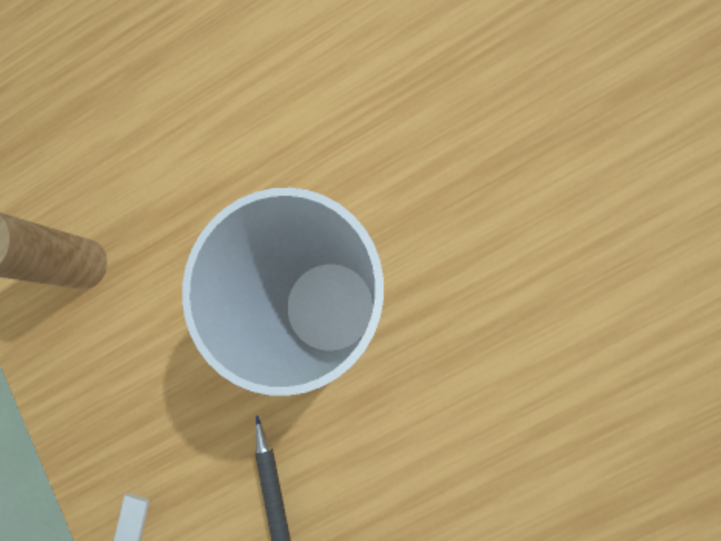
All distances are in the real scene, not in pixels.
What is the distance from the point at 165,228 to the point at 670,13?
11.55 inches

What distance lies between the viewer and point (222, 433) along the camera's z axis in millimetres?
290

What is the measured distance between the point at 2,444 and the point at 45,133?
1.730ft

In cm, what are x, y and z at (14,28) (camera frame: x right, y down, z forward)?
(-22.3, -15.5, 34.2)

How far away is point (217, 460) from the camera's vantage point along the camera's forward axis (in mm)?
289

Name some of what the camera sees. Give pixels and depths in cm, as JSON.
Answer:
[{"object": "cup", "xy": [282, 292], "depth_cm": 28.2}, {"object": "cylinder", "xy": [26, 252], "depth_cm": 24.9}, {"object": "plug", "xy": [128, 532], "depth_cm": 28.4}]

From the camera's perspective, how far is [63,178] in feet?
1.062

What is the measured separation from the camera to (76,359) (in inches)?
12.10

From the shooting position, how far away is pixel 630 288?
274 millimetres

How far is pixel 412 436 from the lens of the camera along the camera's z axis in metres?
0.277

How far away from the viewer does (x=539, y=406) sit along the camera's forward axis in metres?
0.272

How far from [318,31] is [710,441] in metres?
0.296

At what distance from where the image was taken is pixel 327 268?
29.1 cm

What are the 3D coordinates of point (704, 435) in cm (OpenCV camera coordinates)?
(16.5, 8.0, 26.1)

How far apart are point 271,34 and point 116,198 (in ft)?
0.438
